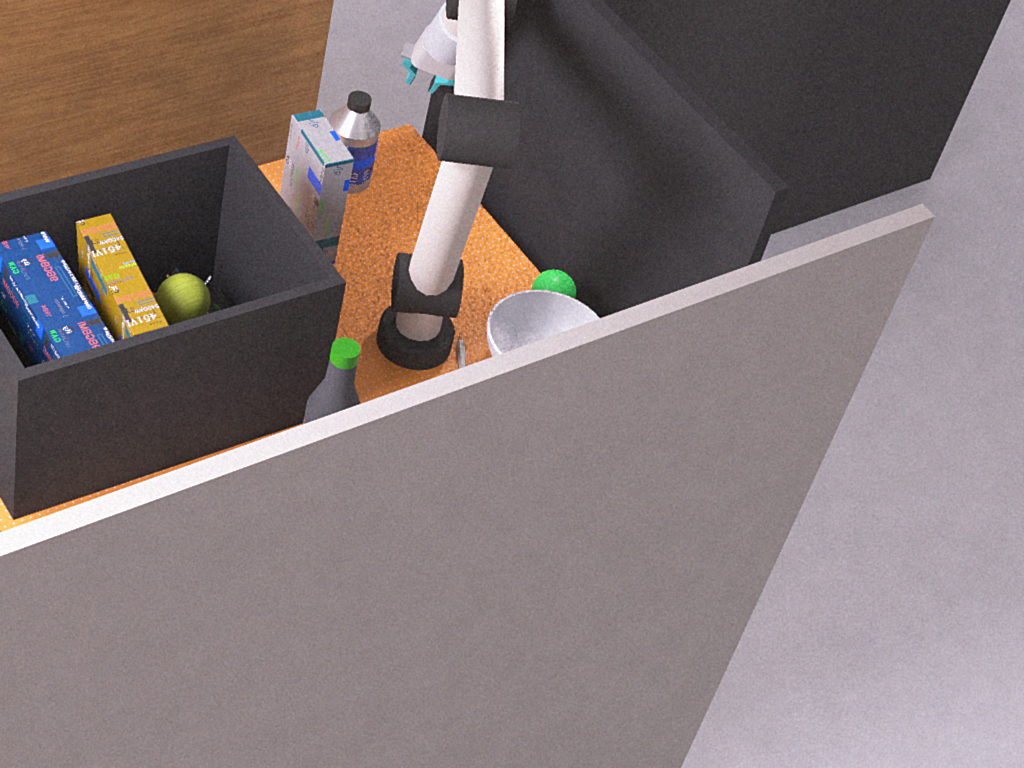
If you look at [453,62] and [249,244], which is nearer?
[249,244]

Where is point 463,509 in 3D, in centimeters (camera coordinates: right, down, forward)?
(-4.5, 11.6, 188.9)

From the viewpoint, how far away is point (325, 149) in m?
2.444

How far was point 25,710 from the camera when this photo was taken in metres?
1.696

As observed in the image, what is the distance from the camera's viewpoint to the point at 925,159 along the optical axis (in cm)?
422.3

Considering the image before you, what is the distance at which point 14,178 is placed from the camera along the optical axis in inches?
108.69

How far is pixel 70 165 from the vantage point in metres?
2.805

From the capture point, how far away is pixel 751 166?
227.7 cm

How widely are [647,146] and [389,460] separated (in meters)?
0.798

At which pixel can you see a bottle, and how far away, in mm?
(358, 137), 2595 mm

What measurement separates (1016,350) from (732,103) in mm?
735

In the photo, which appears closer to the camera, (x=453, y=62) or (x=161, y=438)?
(x=161, y=438)

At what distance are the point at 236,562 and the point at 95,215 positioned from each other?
2.339 ft

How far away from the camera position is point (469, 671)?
2.141 meters

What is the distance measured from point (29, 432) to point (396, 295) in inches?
19.07

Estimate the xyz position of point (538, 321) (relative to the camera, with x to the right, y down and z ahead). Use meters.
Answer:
(0.033, -0.077, 2.535)

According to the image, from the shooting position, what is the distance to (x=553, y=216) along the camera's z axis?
103.56 inches

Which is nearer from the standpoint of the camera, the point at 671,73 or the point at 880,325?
the point at 880,325
